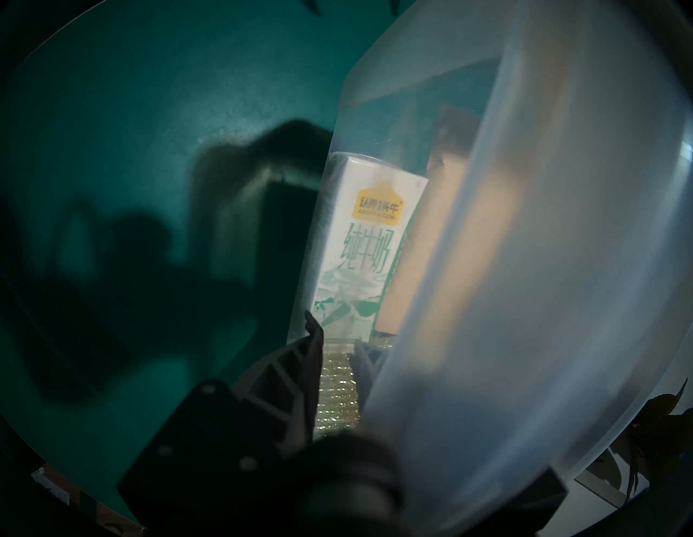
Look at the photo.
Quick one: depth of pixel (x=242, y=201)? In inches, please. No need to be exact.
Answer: 9
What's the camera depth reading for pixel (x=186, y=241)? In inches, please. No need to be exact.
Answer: 8
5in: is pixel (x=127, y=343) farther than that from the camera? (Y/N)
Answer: Y.
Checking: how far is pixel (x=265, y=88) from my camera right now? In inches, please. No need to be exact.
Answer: 8
